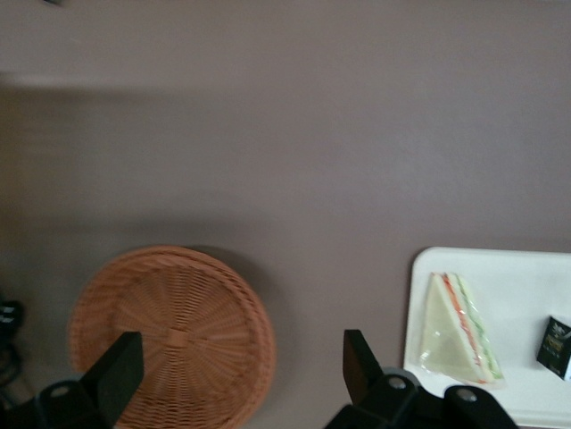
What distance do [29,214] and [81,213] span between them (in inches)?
3.21

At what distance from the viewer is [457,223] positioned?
501 mm

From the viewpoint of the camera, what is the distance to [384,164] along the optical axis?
49.6cm

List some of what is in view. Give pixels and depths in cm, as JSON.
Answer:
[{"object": "tray", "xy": [517, 277], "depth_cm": 50.5}, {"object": "basket", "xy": [177, 332], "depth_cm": 51.8}]

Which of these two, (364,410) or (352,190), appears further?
(352,190)

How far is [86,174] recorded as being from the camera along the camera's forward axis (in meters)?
0.514

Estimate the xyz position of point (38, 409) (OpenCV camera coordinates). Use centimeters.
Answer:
(-6.7, 5.1, 9.3)

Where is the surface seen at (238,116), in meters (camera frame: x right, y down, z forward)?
(-0.071, -0.147, 0.496)

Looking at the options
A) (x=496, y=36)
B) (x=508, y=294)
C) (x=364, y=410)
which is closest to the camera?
(x=364, y=410)

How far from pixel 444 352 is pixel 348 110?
0.380 metres

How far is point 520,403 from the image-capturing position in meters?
0.529

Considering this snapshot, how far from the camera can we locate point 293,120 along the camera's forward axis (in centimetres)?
49.4

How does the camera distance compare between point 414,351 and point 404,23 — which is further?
point 414,351

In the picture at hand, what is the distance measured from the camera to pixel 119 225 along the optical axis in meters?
0.520

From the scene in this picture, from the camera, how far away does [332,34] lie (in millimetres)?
479

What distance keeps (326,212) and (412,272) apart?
0.156 m

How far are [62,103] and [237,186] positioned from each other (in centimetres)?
28.5

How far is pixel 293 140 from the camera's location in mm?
497
